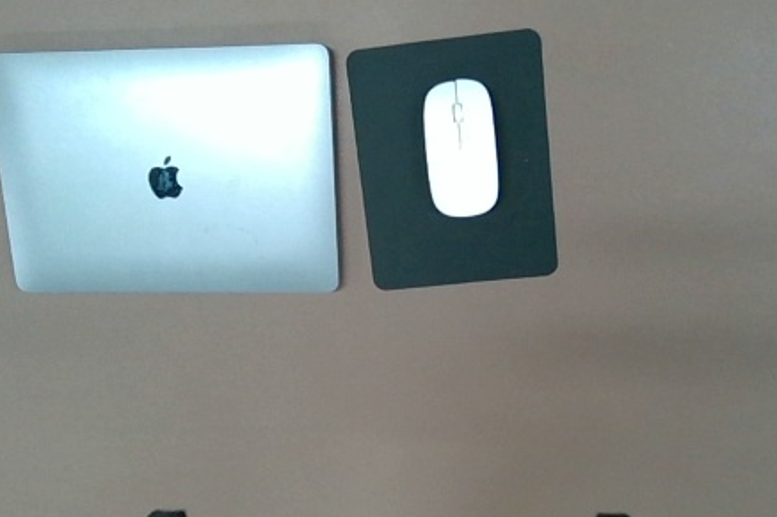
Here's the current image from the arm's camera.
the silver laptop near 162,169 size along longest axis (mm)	303
